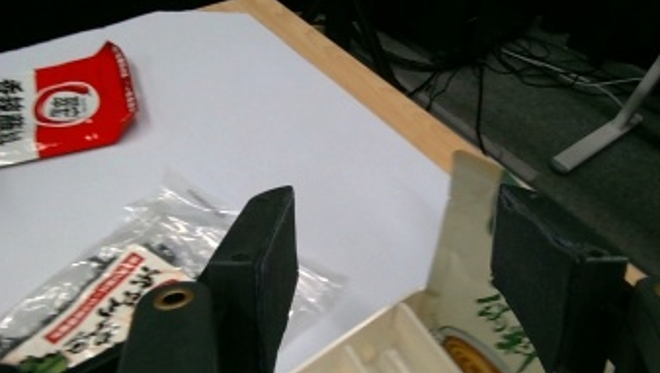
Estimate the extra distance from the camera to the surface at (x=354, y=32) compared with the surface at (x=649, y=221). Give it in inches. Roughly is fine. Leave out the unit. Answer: 17
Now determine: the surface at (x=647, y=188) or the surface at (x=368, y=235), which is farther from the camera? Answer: surface at (x=647, y=188)
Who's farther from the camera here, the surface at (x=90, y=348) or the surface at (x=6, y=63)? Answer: surface at (x=6, y=63)
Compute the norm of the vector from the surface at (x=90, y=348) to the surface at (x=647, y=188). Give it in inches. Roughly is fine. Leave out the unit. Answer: 65
